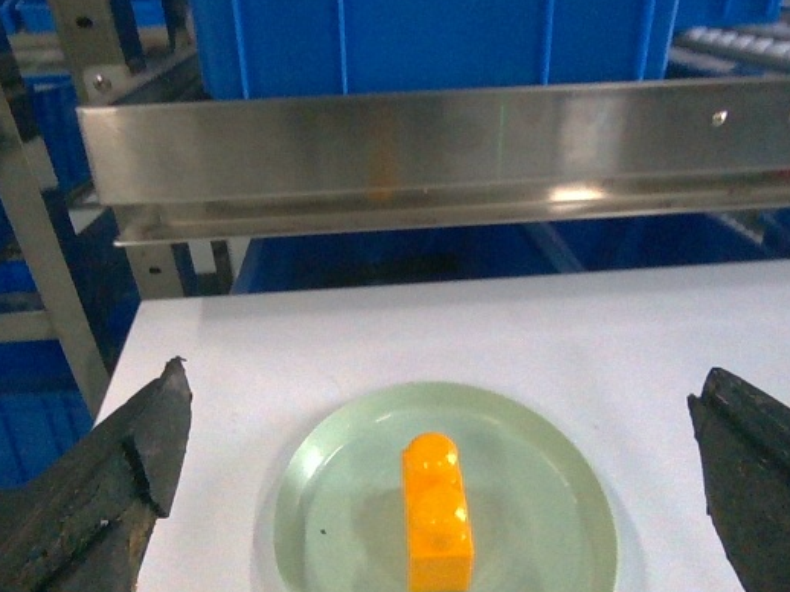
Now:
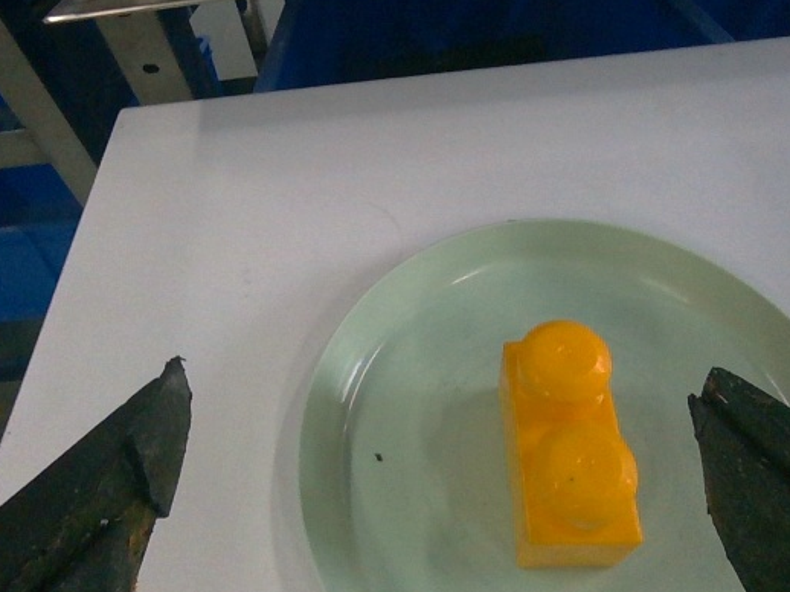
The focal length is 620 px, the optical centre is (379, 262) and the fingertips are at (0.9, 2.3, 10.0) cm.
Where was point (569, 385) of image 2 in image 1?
[435, 465]
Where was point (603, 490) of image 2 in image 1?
[450, 520]
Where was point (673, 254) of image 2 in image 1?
[507, 403]
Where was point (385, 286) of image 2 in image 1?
[330, 422]
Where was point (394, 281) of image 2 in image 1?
[335, 419]
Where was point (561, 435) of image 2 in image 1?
[429, 491]
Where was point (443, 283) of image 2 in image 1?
[367, 421]
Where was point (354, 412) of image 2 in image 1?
[308, 504]
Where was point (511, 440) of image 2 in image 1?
[404, 505]
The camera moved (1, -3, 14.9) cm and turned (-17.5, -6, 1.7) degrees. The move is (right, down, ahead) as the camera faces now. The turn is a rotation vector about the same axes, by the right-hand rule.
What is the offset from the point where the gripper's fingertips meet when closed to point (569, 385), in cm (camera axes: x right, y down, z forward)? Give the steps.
In image 1: (435, 465)
Lens distortion: small
Without the rotation = (435, 465) rotated by (17.5, 6, -1.7) degrees = (500, 268)
Parallax in y = 268 − 385 = -117 px
Pixels from centre = 268 − 262 = 6 px
Depth = (focal length × move down − pixels from centre × move ahead) / parallax = (620 × (-3) − 6 × 14.9) / (-117) = (-1860 − 89.4) / (-117) = -1949.4 / (-117) = 16.7 cm
Right of the camera = (x − centre x) × depth / focal length = (569 − 379) × 16.7 / 620 = 5.1 cm
Down from the camera = (y − centre y) × depth / focal length = (385 − 262) × 16.7 / 620 = 3.3 cm
Offset = (right, down, depth) − fingertips = (5.1, 3.3, 16.7) − (0.9, 2.3, 10.0) = (4.2, 1.0, 6.7) cm
Is that point where the fingertips would close? no
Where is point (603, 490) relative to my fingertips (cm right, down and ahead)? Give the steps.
In image 1: (450, 520)
Lens distortion: small
Without the rotation = (450, 520) rotated by (17.5, 6, -1.7) degrees = (514, 317)
Parallax in y = 317 − 490 = -173 px
Pixels from centre = 317 − 262 = 55 px
Depth = (focal length × move down − pixels from centre × move ahead) / parallax = (620 × (-3) − 55 × 14.9) / (-173) = (-1860 − 819.5) / (-173) = -2679.5 / (-173) = 15.5 cm
Right of the camera = (x − centre x) × depth / focal length = (603 − 379) × 15.5 / 620 = 5.6 cm
Down from the camera = (y − centre y) × depth / focal length = (490 − 262) × 15.5 / 620 = 5.7 cm
Offset = (right, down, depth) − fingertips = (5.6, 5.7, 15.5) − (0.9, 2.3, 10.0) = (4.7, 3.4, 5.5) cm
Is that point where the fingertips would close? no
